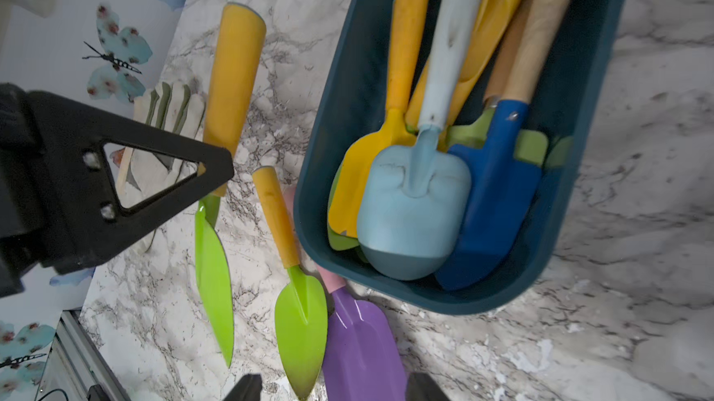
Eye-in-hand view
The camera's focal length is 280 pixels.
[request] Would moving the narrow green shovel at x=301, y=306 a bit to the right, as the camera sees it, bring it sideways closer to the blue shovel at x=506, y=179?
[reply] yes
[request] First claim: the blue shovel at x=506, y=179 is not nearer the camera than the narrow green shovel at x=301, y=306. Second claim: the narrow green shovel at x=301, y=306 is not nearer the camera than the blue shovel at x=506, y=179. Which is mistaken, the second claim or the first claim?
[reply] the first claim
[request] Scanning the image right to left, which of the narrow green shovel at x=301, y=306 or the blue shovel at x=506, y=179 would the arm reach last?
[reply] the narrow green shovel
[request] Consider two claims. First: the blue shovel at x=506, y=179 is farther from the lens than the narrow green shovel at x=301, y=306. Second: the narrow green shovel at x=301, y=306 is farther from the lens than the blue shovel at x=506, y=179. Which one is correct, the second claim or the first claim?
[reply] the second claim
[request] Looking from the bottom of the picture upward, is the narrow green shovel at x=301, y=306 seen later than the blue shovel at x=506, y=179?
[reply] no
